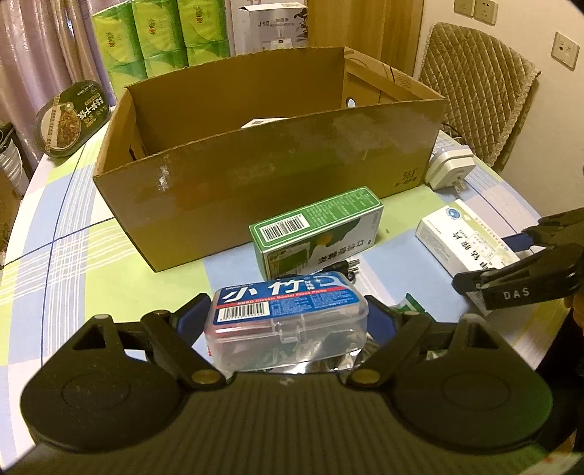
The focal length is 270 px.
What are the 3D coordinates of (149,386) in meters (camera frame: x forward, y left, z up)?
(0.052, 0.033, -0.036)

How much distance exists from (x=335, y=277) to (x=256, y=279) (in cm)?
11.5

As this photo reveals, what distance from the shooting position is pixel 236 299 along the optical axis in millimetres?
131

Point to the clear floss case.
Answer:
(287, 316)

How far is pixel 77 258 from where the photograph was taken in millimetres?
257

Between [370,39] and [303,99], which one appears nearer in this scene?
[303,99]

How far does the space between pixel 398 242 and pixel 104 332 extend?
0.264 m

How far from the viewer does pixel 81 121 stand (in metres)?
0.409

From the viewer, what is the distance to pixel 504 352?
0.183 ft

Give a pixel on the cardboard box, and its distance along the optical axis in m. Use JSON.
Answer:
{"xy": [277, 171], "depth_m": 0.215}

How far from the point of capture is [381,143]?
0.235 m

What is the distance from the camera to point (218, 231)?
243mm

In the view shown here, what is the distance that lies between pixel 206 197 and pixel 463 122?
89.7cm

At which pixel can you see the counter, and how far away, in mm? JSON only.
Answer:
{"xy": [65, 227], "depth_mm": 289}

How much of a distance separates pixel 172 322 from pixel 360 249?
197mm

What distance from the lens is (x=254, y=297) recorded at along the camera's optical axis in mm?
130

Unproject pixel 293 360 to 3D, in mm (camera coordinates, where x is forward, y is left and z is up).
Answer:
(117, -2, -58)

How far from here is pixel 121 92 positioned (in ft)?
1.350

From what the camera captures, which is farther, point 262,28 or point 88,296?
point 262,28
